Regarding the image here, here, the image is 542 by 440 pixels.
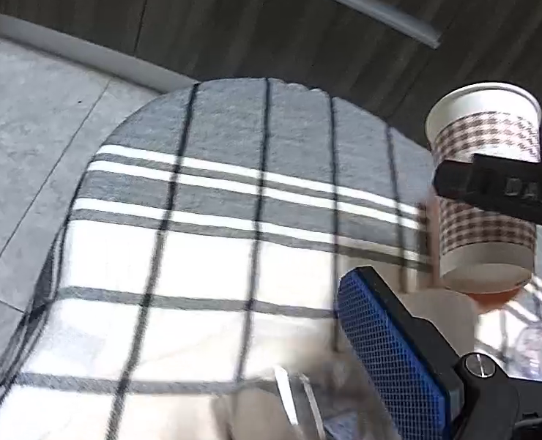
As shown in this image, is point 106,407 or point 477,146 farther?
point 477,146

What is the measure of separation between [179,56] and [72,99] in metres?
0.27

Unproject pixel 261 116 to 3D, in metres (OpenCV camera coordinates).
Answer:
(-0.007, -0.086, 0.370)

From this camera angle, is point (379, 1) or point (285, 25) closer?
point (379, 1)

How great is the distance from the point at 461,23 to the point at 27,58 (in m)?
1.00

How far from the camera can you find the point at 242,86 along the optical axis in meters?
0.38

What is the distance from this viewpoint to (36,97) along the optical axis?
877 millimetres

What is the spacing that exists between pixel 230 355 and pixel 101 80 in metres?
0.92

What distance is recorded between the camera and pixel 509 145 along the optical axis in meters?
0.22

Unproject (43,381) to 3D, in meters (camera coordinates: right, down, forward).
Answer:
(-0.107, 0.086, 0.195)

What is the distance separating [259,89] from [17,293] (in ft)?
1.77

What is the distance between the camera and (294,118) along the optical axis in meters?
0.39

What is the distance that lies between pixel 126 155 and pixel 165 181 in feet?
0.11

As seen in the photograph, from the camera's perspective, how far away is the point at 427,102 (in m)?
0.94

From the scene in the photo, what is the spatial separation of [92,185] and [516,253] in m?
0.25

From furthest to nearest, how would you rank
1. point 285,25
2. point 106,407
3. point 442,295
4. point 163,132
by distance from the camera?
point 285,25 → point 163,132 → point 442,295 → point 106,407

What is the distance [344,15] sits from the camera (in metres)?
0.81

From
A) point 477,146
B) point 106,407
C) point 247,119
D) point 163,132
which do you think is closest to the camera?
point 106,407

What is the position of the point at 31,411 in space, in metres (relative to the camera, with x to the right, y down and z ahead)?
(-0.108, 0.100, 0.184)

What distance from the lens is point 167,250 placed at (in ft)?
0.88

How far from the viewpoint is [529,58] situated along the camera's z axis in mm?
815

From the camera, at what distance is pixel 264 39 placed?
87.0cm

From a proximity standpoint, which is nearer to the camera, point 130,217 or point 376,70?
point 130,217
